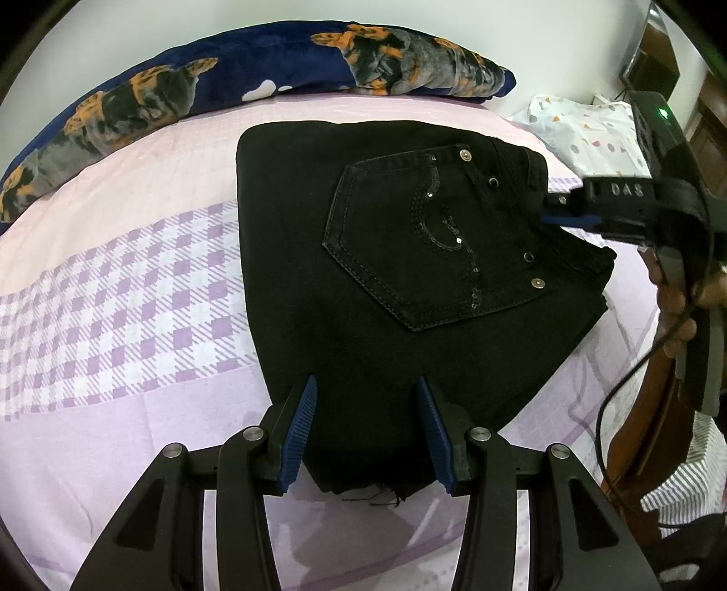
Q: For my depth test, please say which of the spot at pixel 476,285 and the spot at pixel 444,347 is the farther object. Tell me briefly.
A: The spot at pixel 476,285 is further away.
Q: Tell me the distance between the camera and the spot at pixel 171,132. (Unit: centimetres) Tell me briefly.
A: Depth: 24.4cm.
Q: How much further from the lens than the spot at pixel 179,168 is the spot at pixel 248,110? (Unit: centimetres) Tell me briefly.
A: by 7.1cm
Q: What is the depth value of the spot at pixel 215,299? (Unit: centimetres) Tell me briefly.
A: 15.4cm.
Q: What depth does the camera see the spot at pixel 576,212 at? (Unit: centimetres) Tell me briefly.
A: I'd say 13.9cm.
